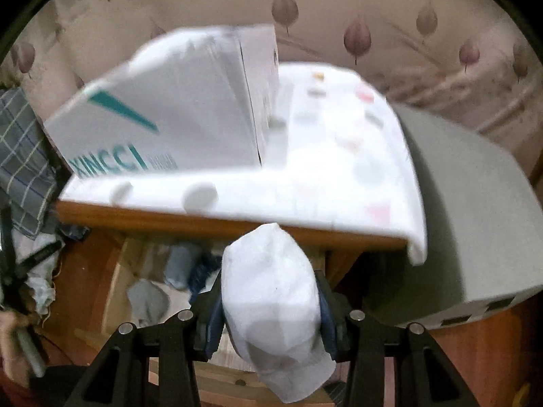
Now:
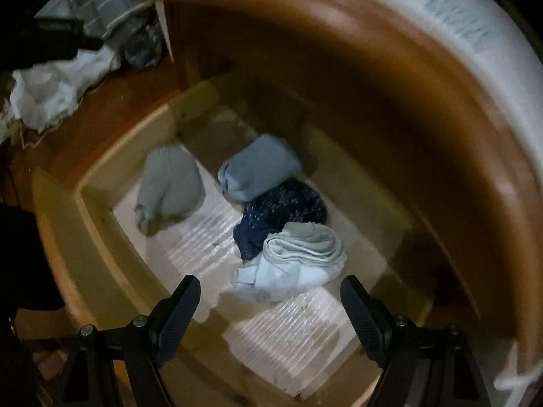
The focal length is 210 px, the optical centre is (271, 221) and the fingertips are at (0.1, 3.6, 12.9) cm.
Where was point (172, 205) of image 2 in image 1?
[154, 311]
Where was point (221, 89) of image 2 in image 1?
[137, 236]
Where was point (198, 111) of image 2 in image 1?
[136, 257]
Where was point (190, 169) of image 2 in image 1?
[151, 288]
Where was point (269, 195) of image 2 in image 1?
[193, 275]
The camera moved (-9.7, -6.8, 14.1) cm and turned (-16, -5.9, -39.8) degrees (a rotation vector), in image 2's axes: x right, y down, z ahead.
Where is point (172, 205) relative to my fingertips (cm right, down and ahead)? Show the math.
Match in image 1: (154, 311)
Lens distortion: large, but it mostly cancels out here
Without the rotation = (154, 311) rotated by (16, 5.9, 39.8) degrees = (173, 170)
Parallax in y = 170 - 205 = -35 px
Pixels from centre = 170 - 221 = -51 px
Depth = (focal length * move down - pixels from centre * move ahead) / parallax = (210 * (-6.8) - (-51) * 14.1) / (-35) = (-1428 - (-719.1)) / (-35) = -708.9 / (-35) = 20.3 cm
Right of the camera ≈ -10.4 cm
Down from the camera ≈ -1.6 cm
From the fingertips = (right, down, depth) - fingertips = (-10.4, -1.6, 20.3) - (0.1, 3.6, 12.9) = (-10.5, -5.2, 7.4) cm
Between the fingers? no
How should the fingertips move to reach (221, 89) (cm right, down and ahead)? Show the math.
Match in image 1: (137, 236)
Lens distortion: too large to triangulate
Depth ≈ 21.8 cm
Right of the camera ≈ -6.2 cm
Down from the camera ≈ -16.4 cm
From the fingertips = (right, down, depth) - fingertips = (-6.2, -16.4, 21.8) - (0.1, 3.6, 12.9) = (-6.3, -20.0, 8.9) cm
Between the fingers? no
